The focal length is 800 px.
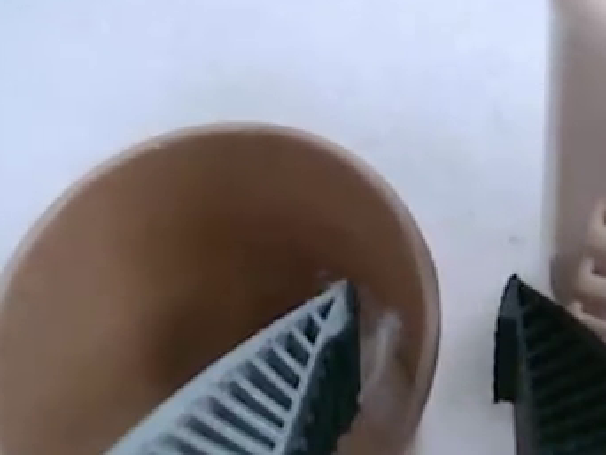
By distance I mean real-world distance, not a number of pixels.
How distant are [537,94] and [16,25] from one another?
177mm

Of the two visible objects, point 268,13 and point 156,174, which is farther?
point 268,13

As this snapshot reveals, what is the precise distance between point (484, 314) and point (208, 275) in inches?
2.77

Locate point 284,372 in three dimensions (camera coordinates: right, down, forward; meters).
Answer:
(-0.002, 0.020, 0.114)

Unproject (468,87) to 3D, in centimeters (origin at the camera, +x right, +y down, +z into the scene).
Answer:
(4.9, -4.2, 23.3)

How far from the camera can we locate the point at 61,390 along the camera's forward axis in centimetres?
17.0

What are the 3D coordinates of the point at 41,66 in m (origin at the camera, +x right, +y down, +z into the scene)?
(-0.085, -0.053, 0.273)

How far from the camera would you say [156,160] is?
0.17 metres

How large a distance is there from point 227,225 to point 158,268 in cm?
1.8

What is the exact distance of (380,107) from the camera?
23.8 centimetres

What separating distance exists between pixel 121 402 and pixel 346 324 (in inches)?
3.13

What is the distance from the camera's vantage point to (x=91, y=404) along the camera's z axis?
17.8 centimetres

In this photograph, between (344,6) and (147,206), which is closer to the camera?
(147,206)

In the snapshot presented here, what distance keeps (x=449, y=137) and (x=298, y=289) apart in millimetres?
63

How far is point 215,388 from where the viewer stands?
10.9 cm

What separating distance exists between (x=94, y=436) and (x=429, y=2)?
0.522 ft

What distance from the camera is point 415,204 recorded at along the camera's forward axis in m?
0.22

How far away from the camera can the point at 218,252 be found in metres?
0.20

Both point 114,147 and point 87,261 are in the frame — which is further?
point 114,147

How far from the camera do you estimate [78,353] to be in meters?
0.18

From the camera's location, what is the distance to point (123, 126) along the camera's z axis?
0.838ft
